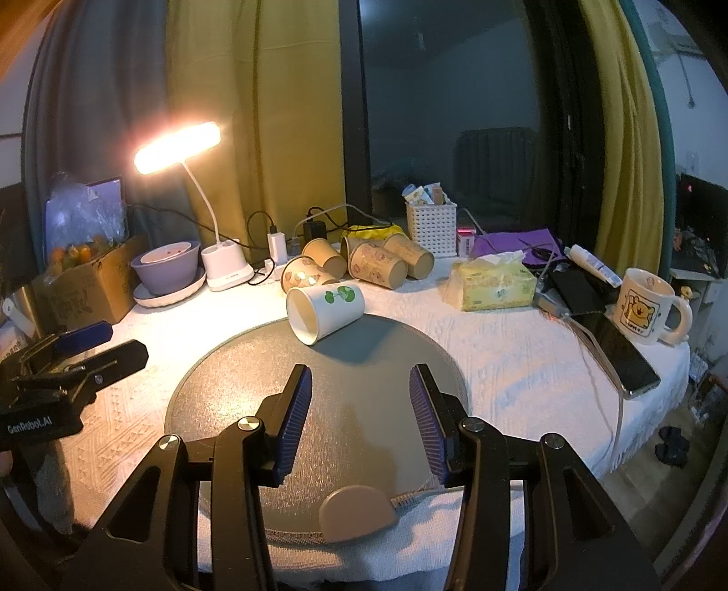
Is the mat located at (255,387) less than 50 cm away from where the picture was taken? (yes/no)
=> yes
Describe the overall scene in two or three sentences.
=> A table covered with a white cloth stands in front of a dark window with yellow and grey curtains, and a round grey mat lies in the middle of it. Paper cups, a tissue pack, a white basket, a phone and other household items are spread around the back and sides. Two black gripper fingers reach in from the bottom of the view, and another black gripper is partly visible on the left.
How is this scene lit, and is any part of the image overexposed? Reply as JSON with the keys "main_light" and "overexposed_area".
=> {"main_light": "a lit desk lamp on the left", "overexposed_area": "the glowing head of the lamp"}
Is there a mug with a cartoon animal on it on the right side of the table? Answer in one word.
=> Yes
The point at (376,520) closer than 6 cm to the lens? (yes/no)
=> no
